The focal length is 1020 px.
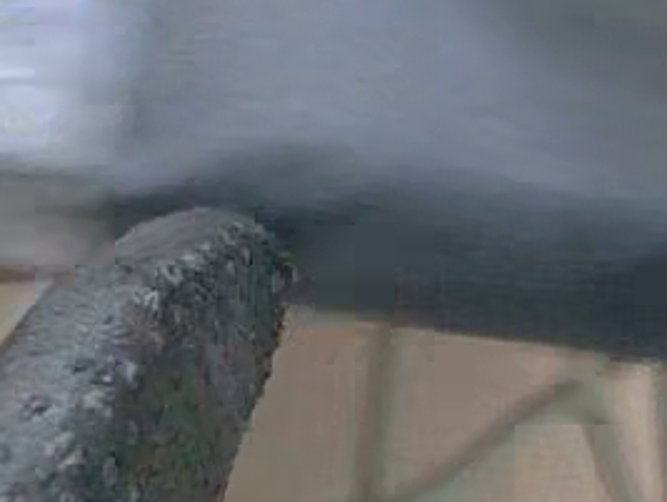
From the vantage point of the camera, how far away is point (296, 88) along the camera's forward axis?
14.9 centimetres

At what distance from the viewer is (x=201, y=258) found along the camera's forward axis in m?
0.087

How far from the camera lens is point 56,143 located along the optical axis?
0.146 meters

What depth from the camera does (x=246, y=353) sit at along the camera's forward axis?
96 millimetres

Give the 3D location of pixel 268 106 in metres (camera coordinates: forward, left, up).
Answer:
(0.148, 0.009, 0.021)

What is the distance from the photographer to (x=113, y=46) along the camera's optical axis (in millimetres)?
155

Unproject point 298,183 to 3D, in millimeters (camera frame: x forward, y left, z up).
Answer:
(144, 5, 10)

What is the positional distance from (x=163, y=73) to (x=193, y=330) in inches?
3.06

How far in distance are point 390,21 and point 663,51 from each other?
4.5 cm

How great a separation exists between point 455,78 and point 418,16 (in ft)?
0.047

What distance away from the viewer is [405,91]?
0.150 metres

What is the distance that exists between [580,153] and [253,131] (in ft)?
0.156

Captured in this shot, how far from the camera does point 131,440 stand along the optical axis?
0.072 metres

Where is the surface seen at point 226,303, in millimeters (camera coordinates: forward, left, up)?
(90, 9, -4)

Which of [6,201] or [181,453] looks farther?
[6,201]

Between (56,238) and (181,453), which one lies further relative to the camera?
(56,238)

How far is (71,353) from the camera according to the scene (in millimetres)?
73

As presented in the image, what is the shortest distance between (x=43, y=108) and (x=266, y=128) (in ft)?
0.101

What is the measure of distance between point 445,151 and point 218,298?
0.212 ft

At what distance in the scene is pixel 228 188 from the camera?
0.473 ft
